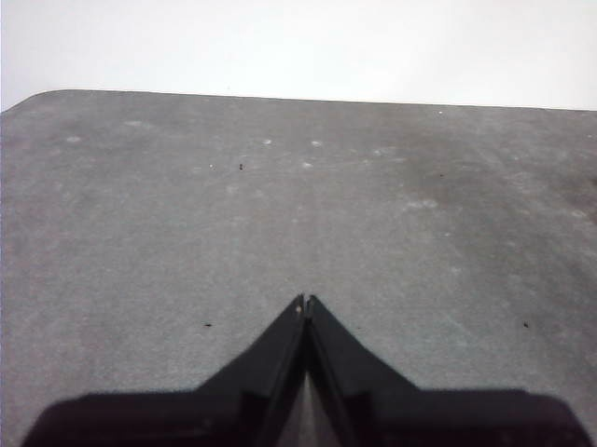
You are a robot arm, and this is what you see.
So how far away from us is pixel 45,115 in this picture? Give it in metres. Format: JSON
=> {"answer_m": 0.586}
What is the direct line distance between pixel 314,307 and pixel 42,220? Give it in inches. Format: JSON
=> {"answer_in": 13.5}
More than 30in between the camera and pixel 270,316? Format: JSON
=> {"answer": false}
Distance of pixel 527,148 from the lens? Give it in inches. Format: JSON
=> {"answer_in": 22.8}
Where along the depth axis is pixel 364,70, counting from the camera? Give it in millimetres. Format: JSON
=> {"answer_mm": 689}
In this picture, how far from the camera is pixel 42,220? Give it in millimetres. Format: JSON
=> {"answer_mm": 372}
